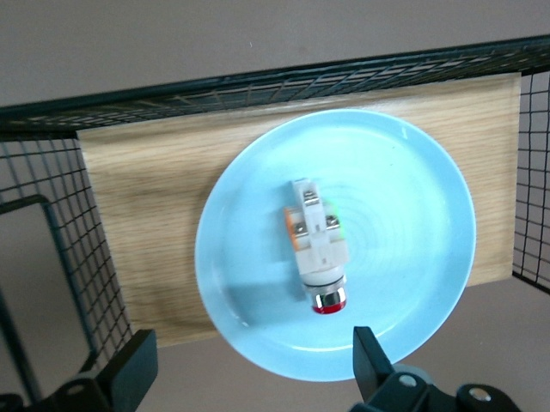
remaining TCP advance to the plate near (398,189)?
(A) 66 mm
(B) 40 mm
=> A
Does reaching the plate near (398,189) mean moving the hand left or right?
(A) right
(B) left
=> A
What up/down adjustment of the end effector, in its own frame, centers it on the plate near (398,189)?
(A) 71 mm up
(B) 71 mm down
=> A
